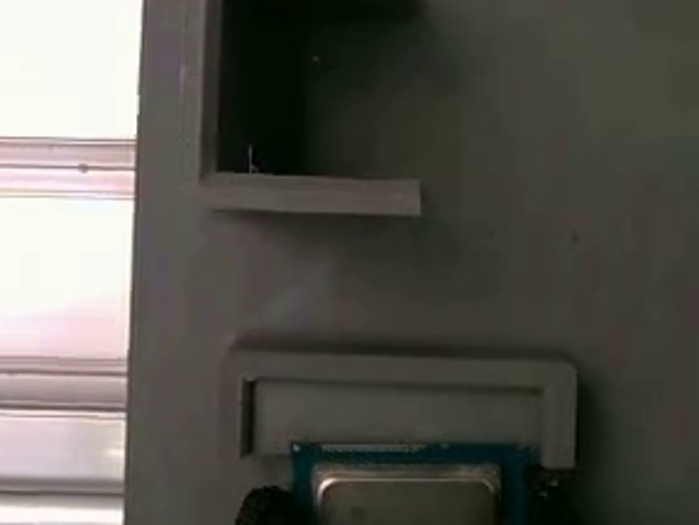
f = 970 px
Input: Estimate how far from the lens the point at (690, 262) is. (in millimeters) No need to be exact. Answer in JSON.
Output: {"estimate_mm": 170}
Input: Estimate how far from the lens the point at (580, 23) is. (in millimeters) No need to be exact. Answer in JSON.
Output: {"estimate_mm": 166}
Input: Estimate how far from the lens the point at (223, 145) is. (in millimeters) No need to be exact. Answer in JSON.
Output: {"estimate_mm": 137}
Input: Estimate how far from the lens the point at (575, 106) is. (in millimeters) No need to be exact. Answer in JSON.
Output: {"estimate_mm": 167}
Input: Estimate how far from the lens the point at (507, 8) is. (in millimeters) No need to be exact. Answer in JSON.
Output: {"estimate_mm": 166}
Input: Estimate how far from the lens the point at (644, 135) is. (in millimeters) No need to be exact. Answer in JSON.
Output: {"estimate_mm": 168}
